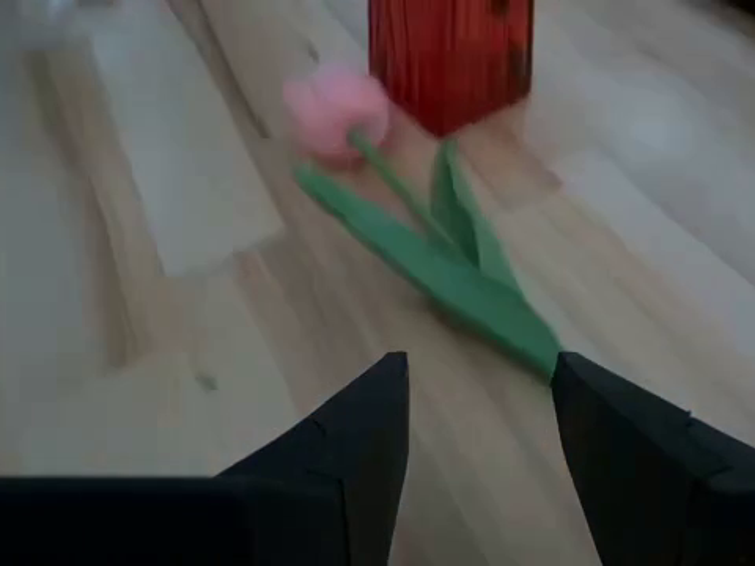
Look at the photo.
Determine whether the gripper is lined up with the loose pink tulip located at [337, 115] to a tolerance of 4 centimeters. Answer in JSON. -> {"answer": false}
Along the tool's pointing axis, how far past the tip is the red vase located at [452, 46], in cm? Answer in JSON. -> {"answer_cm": 10.0}
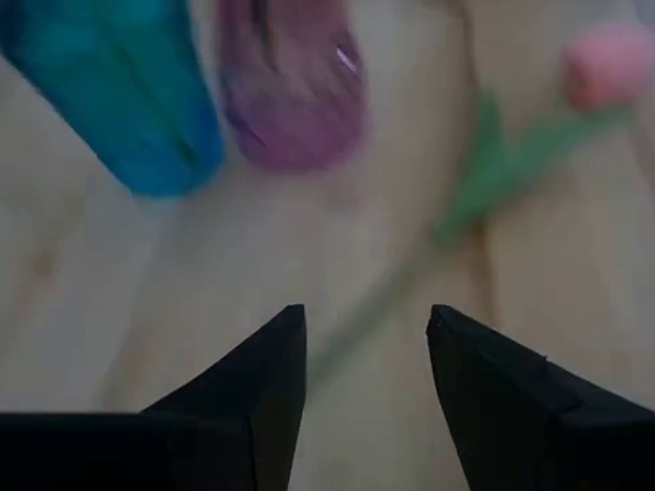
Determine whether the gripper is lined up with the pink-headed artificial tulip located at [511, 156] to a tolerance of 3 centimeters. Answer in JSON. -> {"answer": false}
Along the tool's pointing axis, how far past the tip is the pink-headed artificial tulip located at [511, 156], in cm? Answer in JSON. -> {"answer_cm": 9.2}
